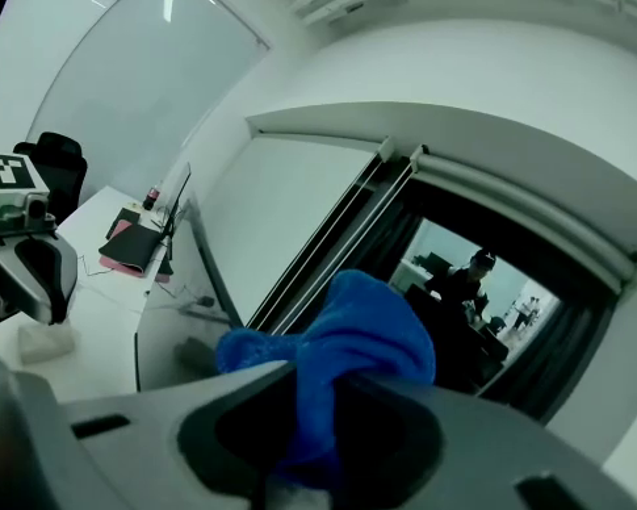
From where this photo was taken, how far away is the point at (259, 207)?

38.5 inches

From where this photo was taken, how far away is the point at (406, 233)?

31.0 inches

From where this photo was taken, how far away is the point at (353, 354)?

3.4 inches

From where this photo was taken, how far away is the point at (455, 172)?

19.8 inches

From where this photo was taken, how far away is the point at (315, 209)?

29.1 inches

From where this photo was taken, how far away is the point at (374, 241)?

27.6 inches

